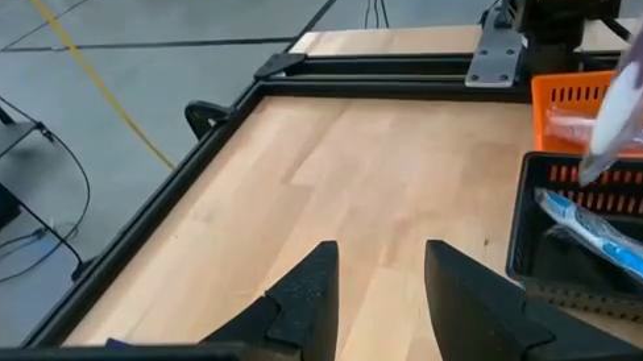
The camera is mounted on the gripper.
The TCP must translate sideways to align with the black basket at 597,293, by 5.7in to the right.
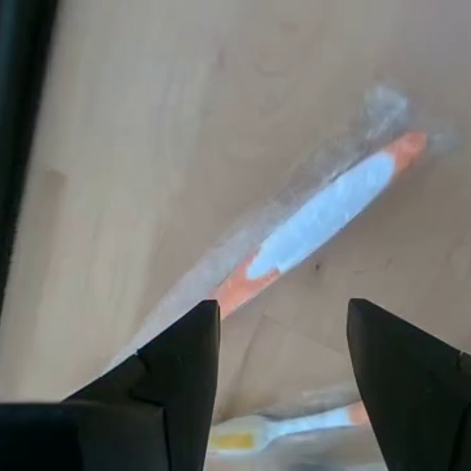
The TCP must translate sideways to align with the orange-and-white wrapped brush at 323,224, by 0.7in to the right.
